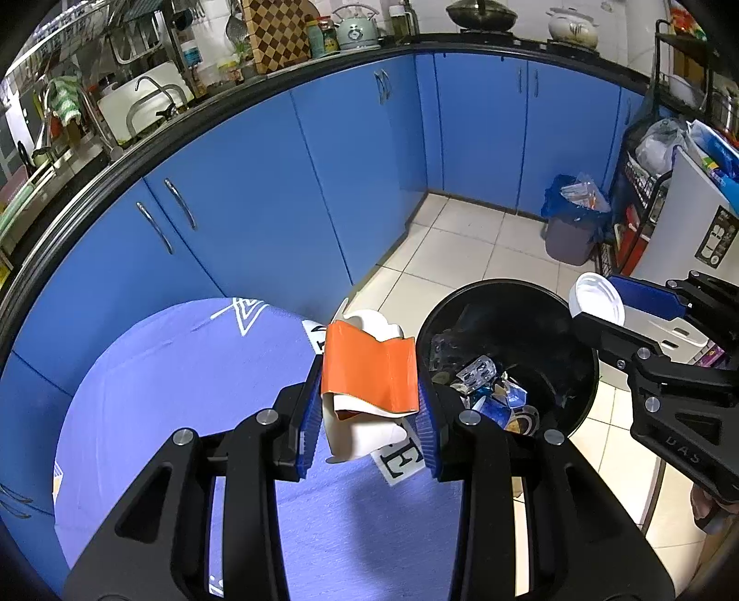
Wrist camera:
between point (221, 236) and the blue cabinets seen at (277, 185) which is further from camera The blue cabinets seen at (277, 185) is further away.
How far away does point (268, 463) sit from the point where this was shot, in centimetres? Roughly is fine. Maybe 6 cm.
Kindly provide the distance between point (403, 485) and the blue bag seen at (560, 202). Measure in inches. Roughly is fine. Straight line: 41 in.
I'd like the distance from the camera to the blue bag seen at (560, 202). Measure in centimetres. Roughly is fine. About 82 cm.
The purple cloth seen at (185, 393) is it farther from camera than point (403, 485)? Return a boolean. true
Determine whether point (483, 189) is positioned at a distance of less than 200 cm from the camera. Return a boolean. true
